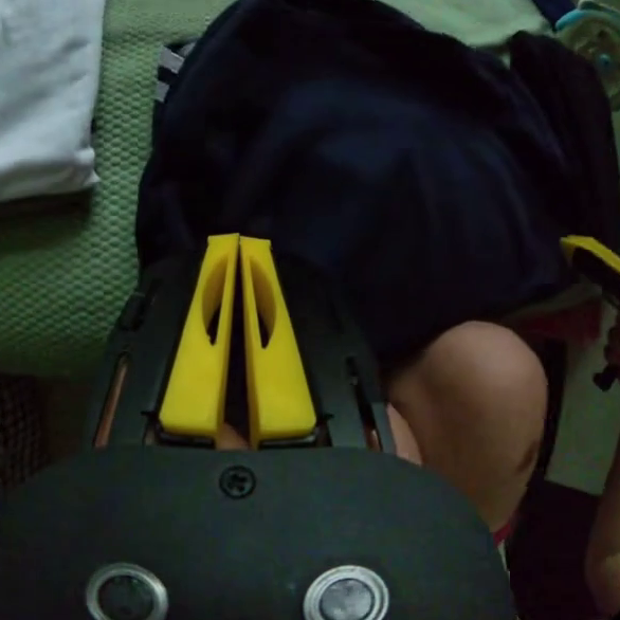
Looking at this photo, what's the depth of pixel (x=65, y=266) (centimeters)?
approx. 17.1 cm
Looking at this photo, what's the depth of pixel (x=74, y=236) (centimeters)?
approx. 17.1 cm
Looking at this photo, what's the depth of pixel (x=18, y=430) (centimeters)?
approx. 41.5 cm
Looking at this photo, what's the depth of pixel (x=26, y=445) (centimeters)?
approx. 44.8 cm
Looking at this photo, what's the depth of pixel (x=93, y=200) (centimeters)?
approx. 17.3 cm
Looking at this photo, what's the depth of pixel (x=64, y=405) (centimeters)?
approx. 55.8 cm
